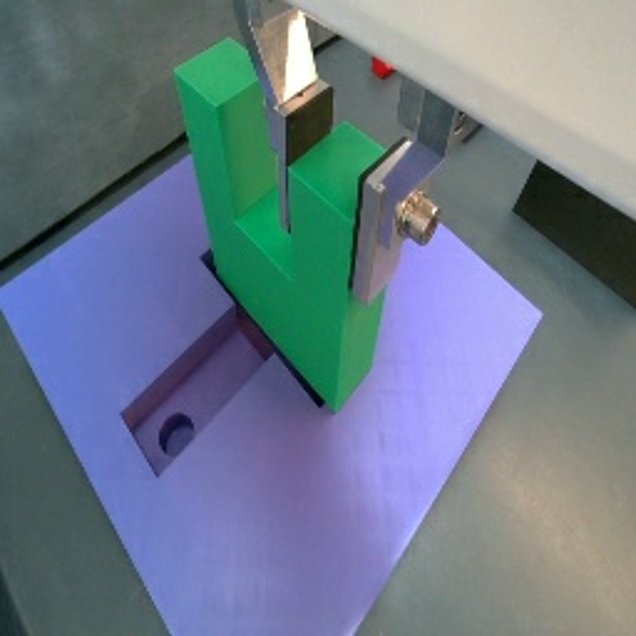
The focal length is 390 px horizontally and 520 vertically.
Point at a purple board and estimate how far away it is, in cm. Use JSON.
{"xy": [286, 513], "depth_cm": 18.0}
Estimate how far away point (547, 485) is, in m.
0.246
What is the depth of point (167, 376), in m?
0.212
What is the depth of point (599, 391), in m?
0.277
